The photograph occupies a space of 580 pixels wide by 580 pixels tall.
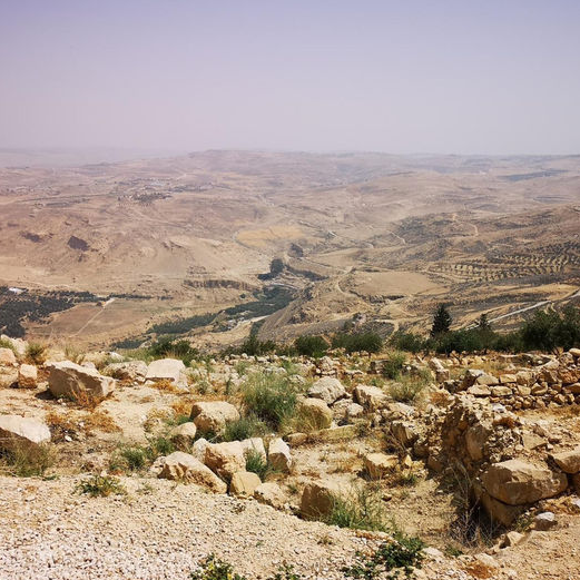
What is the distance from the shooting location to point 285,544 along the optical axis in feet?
13.6

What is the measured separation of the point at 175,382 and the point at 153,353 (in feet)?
11.8

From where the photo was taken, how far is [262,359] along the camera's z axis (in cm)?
1351

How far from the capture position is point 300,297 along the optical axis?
2769 inches

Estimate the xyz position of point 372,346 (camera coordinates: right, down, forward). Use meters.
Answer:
(3.40, 2.40, 17.87)

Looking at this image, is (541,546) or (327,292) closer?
(541,546)

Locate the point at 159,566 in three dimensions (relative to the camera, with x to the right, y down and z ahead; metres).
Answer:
(-1.16, 2.46, 3.70)

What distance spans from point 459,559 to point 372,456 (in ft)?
8.29

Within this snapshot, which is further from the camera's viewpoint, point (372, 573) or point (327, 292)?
point (327, 292)

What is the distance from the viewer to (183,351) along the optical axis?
1335 cm

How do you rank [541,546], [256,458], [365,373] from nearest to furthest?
1. [541,546]
2. [256,458]
3. [365,373]

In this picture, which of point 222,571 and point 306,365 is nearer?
point 222,571

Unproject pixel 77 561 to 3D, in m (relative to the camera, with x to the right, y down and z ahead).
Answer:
(-1.86, 2.38, 3.61)

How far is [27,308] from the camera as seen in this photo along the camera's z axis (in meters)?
66.5

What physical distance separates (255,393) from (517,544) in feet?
17.3

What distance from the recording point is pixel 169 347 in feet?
43.1

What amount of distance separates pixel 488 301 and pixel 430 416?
1734 inches

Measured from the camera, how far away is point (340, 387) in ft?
31.0

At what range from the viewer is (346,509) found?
15.8ft

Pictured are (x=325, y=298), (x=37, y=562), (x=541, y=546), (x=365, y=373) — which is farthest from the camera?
(x=325, y=298)

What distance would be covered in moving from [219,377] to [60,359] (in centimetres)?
389

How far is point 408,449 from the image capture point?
685cm

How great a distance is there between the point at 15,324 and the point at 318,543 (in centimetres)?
6730
